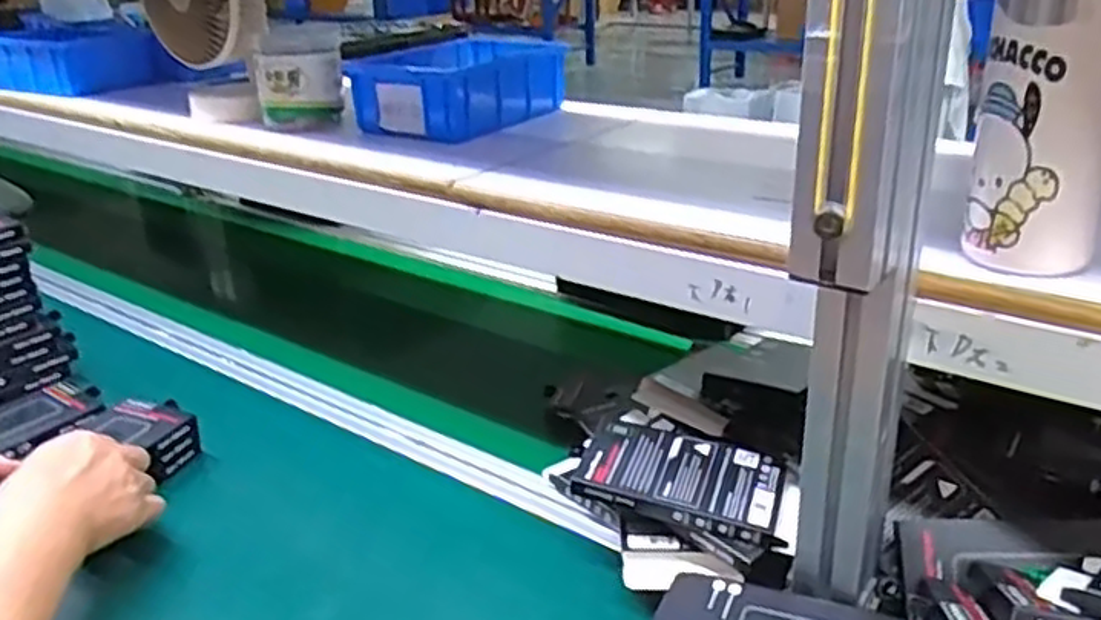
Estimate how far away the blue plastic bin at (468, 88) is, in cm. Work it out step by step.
Endpoints: (353, 111), (565, 69)
Actual size ≈ 21.3 cm
Size in the image = √((565 - 353)² + (111 - 69)²) = 216 px
Focal length ≈ 900 px
Depth = focal length · actual size / size in the image = 900 · 21.3 / 216 = 88.8 cm
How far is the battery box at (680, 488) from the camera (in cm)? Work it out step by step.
Endpoints: (584, 450), (781, 507)
Actual size ≈ 13.8 cm
Size in the image = √((781 - 584)² + (507 - 450)²) = 205 px
Depth = focal length · actual size / size in the image = 900 · 13.8 / 205 = 60.6 cm
